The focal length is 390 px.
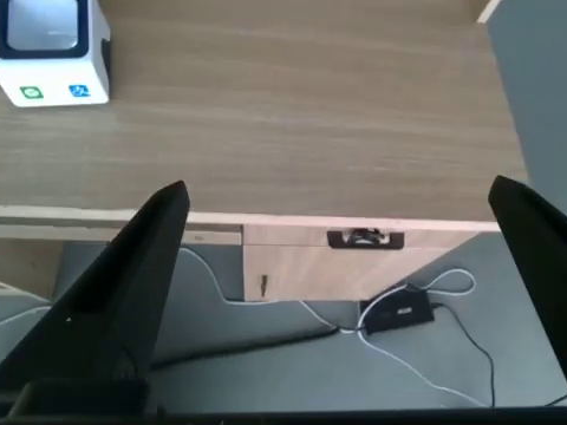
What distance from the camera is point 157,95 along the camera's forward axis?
1.480 ft

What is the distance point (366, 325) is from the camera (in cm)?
118.8

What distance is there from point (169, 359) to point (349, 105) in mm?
945

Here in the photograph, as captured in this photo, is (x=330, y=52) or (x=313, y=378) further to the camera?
(x=313, y=378)

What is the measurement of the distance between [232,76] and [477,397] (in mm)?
1210

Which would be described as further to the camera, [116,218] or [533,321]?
[533,321]

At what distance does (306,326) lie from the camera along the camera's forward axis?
1.19 metres

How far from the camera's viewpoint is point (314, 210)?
42.8 centimetres

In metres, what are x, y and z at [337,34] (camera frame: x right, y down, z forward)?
(0.074, -0.243, 0.521)

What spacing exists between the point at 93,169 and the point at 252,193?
0.17 metres

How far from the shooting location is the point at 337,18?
530 millimetres

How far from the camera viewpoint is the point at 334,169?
1.478 ft

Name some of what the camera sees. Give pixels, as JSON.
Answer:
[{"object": "black drawer handle", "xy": [366, 240]}]

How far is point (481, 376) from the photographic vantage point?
3.871 ft

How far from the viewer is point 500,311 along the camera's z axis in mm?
1252

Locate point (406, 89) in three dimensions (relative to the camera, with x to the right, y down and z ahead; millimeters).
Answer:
(166, -166, 507)

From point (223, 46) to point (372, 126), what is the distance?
0.21 m
